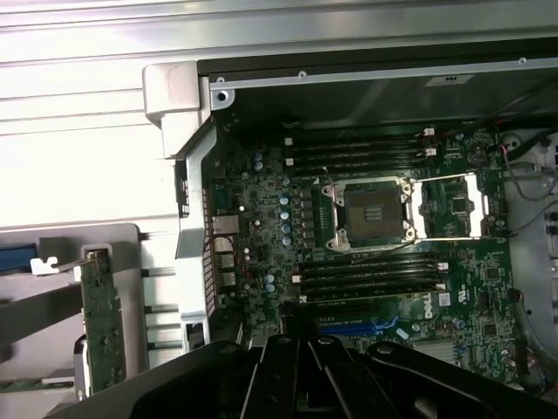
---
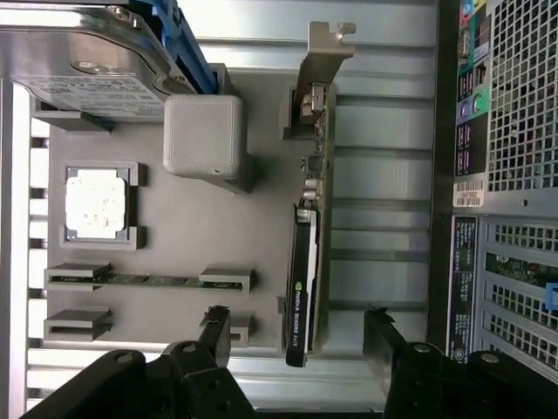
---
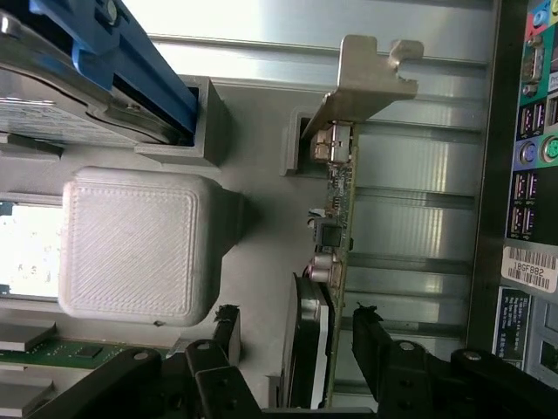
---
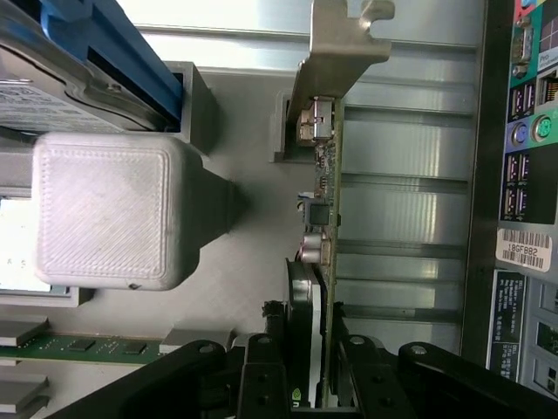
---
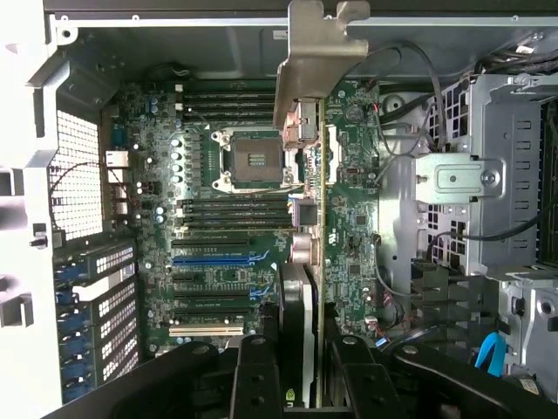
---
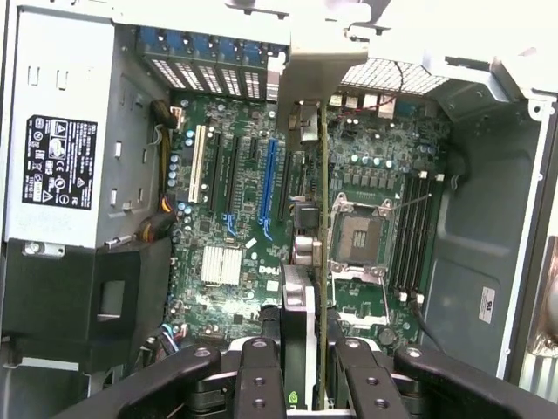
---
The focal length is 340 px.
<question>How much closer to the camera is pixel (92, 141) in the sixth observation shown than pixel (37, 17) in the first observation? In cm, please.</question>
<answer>12.8</answer>
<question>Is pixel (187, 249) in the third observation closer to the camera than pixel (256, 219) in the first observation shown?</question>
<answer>yes</answer>
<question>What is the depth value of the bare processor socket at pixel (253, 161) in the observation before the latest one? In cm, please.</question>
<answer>39.5</answer>
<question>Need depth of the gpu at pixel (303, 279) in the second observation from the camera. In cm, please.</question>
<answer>18.6</answer>
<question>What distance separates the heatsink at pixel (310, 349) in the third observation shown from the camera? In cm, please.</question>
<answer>12.6</answer>
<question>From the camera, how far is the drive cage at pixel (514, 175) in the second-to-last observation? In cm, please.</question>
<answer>32.8</answer>
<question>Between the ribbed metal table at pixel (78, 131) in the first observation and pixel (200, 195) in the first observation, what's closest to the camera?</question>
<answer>pixel (200, 195) in the first observation</answer>
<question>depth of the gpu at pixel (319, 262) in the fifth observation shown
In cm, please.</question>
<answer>13.3</answer>
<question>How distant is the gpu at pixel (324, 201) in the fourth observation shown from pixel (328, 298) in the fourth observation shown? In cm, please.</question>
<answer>3.6</answer>
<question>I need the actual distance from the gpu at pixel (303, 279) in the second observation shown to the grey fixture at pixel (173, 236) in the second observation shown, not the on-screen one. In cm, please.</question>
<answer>12.1</answer>
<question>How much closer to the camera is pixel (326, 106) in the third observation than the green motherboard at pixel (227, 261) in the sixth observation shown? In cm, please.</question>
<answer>29.6</answer>
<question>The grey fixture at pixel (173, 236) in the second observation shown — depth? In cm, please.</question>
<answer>26.1</answer>
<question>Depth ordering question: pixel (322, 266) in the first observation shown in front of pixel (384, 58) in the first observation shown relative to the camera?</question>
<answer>no</answer>
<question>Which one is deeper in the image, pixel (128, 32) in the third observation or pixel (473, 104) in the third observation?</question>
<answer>pixel (473, 104) in the third observation</answer>
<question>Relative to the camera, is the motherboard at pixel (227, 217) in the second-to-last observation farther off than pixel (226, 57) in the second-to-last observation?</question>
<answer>yes</answer>
